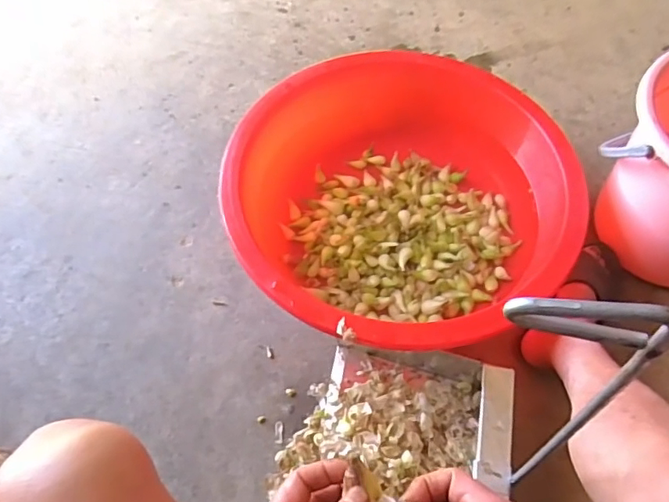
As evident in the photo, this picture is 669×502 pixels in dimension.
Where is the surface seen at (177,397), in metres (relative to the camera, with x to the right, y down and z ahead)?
(-0.239, 0.224, 0.797)

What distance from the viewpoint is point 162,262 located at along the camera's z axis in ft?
2.96

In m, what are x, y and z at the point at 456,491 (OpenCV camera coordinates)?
(0.081, 0.161, 0.347)

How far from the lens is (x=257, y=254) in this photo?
2.447 feet

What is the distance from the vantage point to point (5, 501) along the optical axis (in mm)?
305

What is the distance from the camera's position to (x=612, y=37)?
4.108ft

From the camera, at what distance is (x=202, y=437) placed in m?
0.77

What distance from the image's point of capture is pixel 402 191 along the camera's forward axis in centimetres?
93.2

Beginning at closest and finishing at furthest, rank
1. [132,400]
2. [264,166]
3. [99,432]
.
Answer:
[99,432] → [132,400] → [264,166]

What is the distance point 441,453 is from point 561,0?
3.789 feet

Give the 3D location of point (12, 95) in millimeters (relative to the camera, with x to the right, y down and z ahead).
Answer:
(-657, -317, 1068)

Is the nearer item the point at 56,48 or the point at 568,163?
the point at 568,163

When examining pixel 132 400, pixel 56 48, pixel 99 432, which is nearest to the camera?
pixel 99 432

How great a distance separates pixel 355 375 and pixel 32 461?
53.1 centimetres

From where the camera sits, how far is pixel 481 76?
0.93 metres

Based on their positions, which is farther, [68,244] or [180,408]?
[68,244]

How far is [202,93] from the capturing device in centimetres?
110.4

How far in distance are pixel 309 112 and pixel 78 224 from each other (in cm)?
45.8

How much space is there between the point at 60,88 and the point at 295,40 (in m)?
0.51

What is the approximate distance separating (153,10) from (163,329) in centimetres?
81.1

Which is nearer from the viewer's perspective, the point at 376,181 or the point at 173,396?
the point at 173,396

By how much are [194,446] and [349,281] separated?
1.107ft

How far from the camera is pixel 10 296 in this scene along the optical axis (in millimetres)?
863
